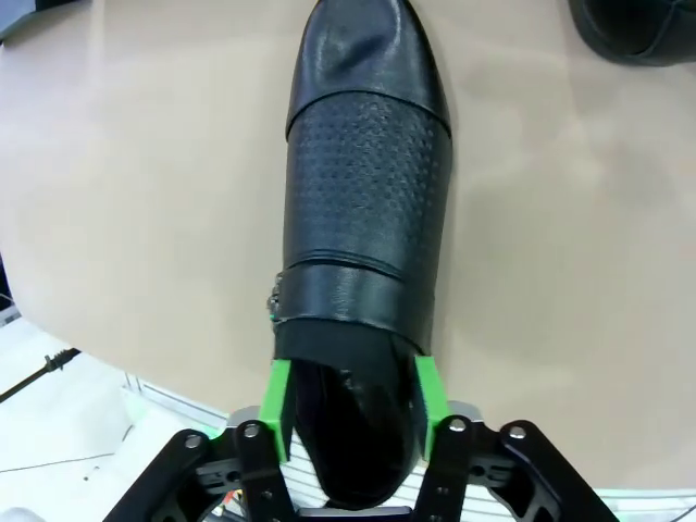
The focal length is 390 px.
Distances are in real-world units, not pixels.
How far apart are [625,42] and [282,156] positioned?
0.641 ft

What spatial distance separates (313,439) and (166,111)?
235 mm

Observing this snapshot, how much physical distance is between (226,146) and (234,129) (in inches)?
0.48

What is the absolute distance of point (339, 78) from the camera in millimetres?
160

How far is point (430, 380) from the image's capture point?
12.3 cm

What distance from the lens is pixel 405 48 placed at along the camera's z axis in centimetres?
15.4

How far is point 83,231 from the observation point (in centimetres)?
32.0

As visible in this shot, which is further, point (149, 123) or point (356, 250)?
point (149, 123)

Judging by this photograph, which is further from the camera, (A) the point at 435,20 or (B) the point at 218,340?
(B) the point at 218,340

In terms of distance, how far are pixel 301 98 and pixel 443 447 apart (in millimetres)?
154

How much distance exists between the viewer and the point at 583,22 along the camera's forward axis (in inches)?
5.24

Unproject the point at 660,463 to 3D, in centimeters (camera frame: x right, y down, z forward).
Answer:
(24.5, 15.3, 21.0)

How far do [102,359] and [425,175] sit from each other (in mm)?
414

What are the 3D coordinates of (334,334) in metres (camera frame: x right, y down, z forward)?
(-0.005, 0.023, 0.136)

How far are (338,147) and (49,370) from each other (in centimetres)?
83.8

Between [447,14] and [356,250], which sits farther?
[447,14]

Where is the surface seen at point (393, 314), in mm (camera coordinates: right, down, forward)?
(16, 17, 142)

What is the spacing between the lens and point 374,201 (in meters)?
0.153

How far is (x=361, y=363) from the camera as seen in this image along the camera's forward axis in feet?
0.438

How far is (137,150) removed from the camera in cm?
26.4

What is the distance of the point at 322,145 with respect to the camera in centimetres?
16.0

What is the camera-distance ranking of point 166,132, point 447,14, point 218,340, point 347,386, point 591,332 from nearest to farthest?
1. point 347,386
2. point 447,14
3. point 591,332
4. point 166,132
5. point 218,340

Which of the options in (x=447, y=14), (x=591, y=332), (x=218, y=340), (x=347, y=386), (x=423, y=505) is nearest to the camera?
(x=423, y=505)
